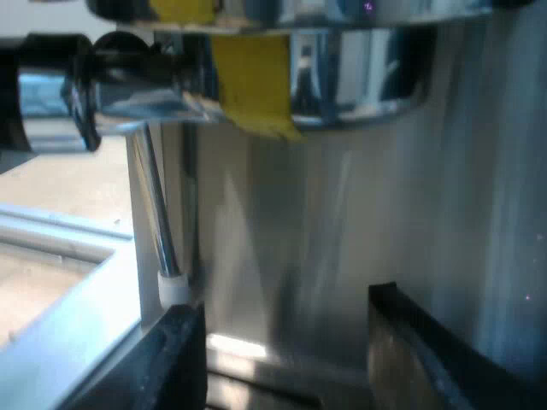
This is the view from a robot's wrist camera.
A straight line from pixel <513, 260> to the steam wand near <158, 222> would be 13.7cm long.
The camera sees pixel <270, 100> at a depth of 10.9cm.
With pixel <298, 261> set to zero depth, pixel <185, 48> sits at -9.5cm.
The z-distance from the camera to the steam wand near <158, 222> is 21.9cm.
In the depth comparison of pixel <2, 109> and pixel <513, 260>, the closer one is pixel <2, 109>.
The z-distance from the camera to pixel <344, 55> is 10.2cm.
